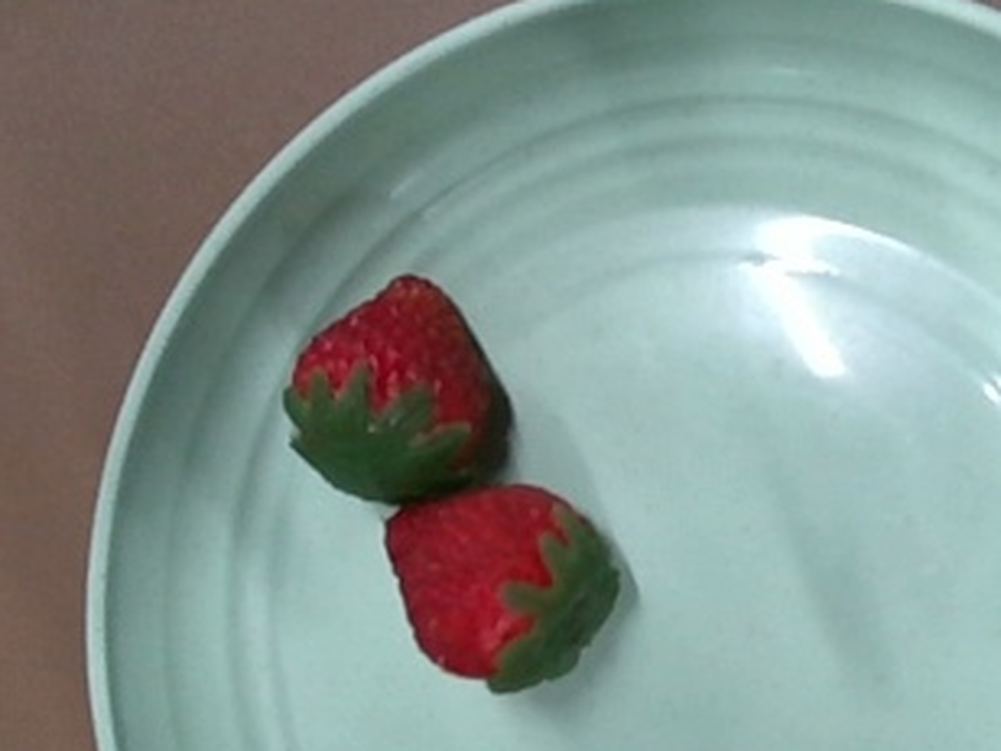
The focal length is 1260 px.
1. Which horizontal direction does the pale mint-green plate located at (983, 440) take toward the strawberry located at (505, 577) in this image, right or left?
1) left
2) right
1
2. Hey, quick question: would the strawberry located at (505, 577) be narrow enough for the gripper if the fingers open to 2 cm?
1) No
2) Yes
1
3. Relative to the photo, should the strawberry located at (505, 577) be pushed down or up so it arrives at the pale mint-green plate located at (983, 440)?
1) up
2) down
1
